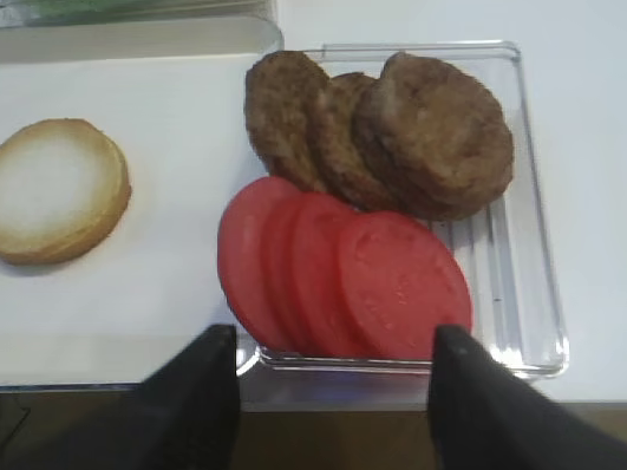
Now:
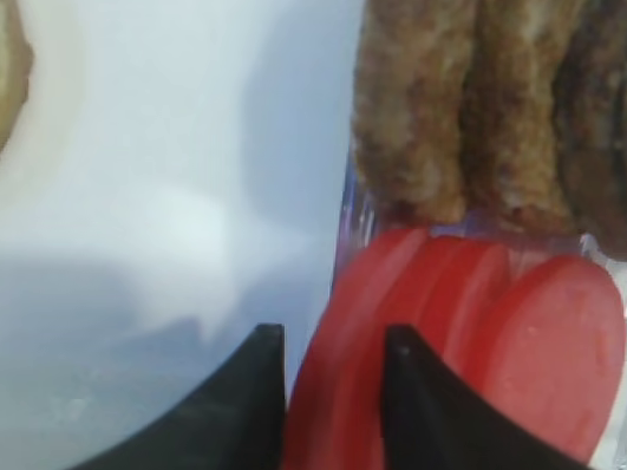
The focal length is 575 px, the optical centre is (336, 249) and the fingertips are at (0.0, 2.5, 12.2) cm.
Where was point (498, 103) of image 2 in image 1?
[316, 129]
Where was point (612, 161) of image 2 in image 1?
[376, 143]
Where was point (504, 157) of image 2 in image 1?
[324, 147]
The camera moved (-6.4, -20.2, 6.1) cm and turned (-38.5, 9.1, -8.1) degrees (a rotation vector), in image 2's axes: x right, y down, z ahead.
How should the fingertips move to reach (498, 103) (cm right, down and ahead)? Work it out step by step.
In image 1: (316, 129)
Lens distortion: small
Corrected for the turn = (316, 129) rotated by (38.5, -9.1, 8.1) degrees = (249, -465)
Disparity in y = -465 - 103 = -568 px
Pixels from centre = -465 - 249 = -714 px
Depth = (focal length * move down - pixels from centre * move ahead) / disparity = (575 * (-20.2) - (-714) * 6.1) / (-568) = (-11615 - (-4355.4)) / (-568) = -7259.6 / (-568) = 12.8 cm
Right of the camera = (x - centre x) * depth / focal length = (498 - 336) * 12.8 / 575 = 3.6 cm
Down from the camera = (y - centre y) * depth / focal length = (103 - 249) * 12.8 / 575 = -3.3 cm
From the fingertips = (right, down, depth) - fingertips = (3.6, -3.3, 12.8) - (0.0, 2.5, 12.2) = (3.6, -5.8, 0.6) cm
Between the fingers? no
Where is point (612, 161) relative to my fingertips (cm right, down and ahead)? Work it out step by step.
In image 1: (376, 143)
Lens distortion: small
Corrected for the turn = (376, 143) rotated by (38.5, -9.1, 8.1) degrees = (337, -405)
Disparity in y = -405 - 161 = -566 px
Pixels from centre = -405 - 249 = -654 px
Depth = (focal length * move down - pixels from centre * move ahead) / disparity = (575 * (-20.2) - (-654) * 6.1) / (-566) = (-11615 - (-3989.4)) / (-566) = -7625.6 / (-566) = 13.5 cm
Right of the camera = (x - centre x) * depth / focal length = (612 - 336) * 13.5 / 575 = 6.5 cm
Down from the camera = (y - centre y) * depth / focal length = (161 - 249) * 13.5 / 575 = -2.1 cm
From the fingertips = (right, down, depth) - fingertips = (6.5, -2.1, 13.5) - (0.0, 2.5, 12.2) = (6.5, -4.6, 1.3) cm
Between the fingers? no
